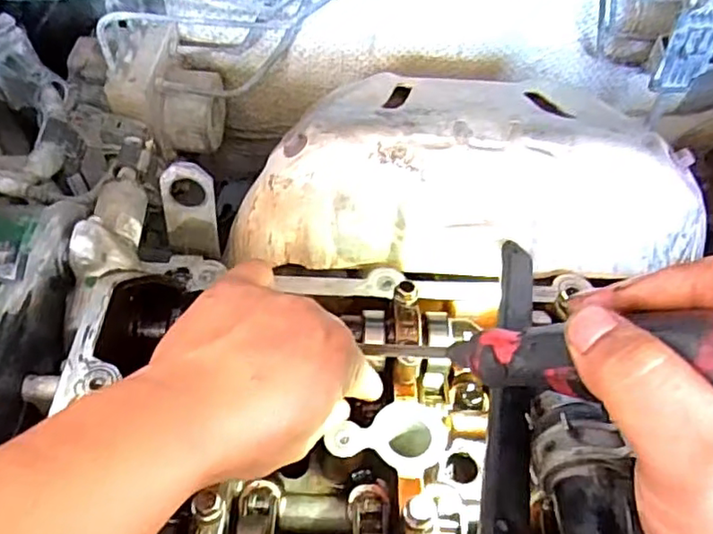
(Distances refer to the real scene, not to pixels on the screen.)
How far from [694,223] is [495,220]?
0.388 ft

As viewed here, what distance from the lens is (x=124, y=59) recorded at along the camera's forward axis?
1.521 feet

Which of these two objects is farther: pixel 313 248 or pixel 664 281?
pixel 313 248

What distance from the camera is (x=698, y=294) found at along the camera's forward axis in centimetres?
19.3

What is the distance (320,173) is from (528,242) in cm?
13.7

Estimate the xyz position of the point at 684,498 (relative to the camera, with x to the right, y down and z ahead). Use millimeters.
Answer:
(85, 60, 165)

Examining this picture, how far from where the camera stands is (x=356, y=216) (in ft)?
1.205

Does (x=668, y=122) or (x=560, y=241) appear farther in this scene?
(x=668, y=122)

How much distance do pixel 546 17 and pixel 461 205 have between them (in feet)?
0.788

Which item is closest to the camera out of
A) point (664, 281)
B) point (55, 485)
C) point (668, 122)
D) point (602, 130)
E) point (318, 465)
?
point (55, 485)

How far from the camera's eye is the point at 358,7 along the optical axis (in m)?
0.497

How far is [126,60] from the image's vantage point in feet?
1.524

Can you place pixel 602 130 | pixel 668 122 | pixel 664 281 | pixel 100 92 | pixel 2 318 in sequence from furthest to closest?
pixel 668 122
pixel 100 92
pixel 602 130
pixel 2 318
pixel 664 281

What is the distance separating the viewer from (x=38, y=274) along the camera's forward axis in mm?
284

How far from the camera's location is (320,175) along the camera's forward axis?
0.352 metres

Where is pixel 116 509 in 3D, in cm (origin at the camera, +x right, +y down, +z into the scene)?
(-7.4, 7.4, 18.7)

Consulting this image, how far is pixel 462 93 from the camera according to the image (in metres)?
0.430

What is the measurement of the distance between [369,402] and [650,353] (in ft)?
0.606

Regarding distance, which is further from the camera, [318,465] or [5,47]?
[5,47]

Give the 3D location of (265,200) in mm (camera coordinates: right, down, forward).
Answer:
(-56, -41, 374)

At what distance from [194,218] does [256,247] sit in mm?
44

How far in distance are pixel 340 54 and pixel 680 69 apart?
262 millimetres

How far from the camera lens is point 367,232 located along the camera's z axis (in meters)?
0.375
